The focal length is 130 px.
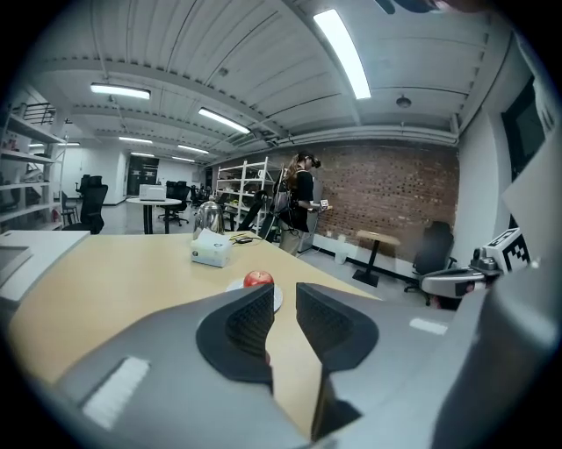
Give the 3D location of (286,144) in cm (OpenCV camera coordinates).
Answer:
(9.7, -198.8, 315.0)

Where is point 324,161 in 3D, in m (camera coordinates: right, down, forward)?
(0.936, -1.337, 2.776)

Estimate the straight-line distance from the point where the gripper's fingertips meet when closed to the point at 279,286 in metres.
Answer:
0.325

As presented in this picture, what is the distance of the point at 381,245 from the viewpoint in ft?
6.928

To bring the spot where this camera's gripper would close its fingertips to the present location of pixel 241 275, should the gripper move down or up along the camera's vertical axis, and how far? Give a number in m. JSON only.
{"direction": "down", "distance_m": 0.132}

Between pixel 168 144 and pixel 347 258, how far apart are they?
6692 mm

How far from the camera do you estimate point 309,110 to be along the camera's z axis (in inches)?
84.00

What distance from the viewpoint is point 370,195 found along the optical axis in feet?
7.355

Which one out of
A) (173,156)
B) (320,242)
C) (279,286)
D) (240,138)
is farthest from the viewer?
(173,156)

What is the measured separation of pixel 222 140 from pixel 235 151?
93.1cm

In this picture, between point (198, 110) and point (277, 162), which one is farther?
point (277, 162)

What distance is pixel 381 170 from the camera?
2074mm

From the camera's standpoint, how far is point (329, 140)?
2581 mm

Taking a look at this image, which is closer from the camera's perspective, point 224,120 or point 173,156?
point 224,120

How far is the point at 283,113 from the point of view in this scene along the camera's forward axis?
237.2 centimetres

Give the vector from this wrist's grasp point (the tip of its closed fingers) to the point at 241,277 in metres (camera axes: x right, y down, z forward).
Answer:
(-0.143, 0.133, 0.295)

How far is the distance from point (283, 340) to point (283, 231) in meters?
1.138

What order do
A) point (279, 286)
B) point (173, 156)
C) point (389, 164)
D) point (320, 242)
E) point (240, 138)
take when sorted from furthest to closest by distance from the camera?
point (173, 156) → point (240, 138) → point (320, 242) → point (389, 164) → point (279, 286)

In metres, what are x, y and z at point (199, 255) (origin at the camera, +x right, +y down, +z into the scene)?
(-0.297, 0.125, 0.421)

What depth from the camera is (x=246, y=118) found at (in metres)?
2.666

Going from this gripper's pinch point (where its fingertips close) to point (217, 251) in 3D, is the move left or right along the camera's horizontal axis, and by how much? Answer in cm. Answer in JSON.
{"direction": "left", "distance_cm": 23.2}

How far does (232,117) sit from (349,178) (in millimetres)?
3063

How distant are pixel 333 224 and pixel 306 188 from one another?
182.5cm

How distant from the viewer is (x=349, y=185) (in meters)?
2.486

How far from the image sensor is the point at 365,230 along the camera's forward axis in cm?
231.5

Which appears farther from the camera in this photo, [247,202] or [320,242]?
[247,202]

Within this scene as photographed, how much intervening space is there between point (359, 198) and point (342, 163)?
2.706 ft
